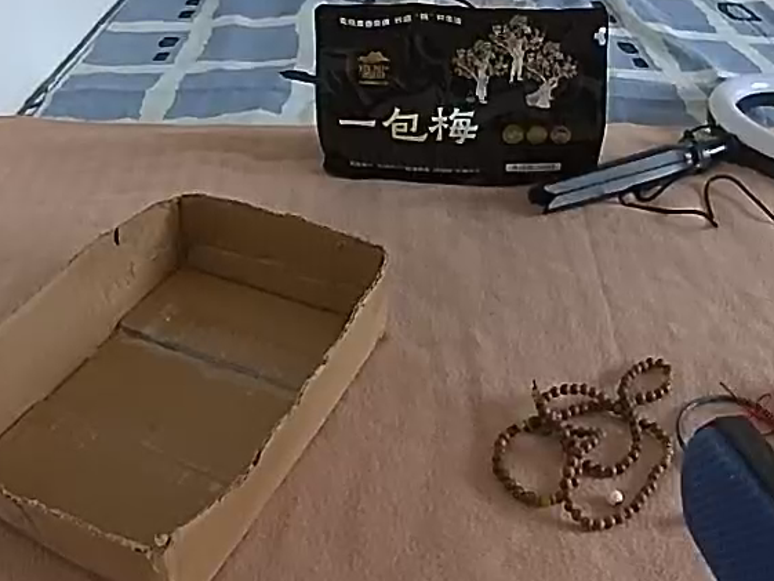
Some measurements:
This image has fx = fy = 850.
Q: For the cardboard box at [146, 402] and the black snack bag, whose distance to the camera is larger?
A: the black snack bag
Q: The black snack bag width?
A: 14.8 centimetres
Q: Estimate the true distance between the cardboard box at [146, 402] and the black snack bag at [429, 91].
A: 33.9 centimetres
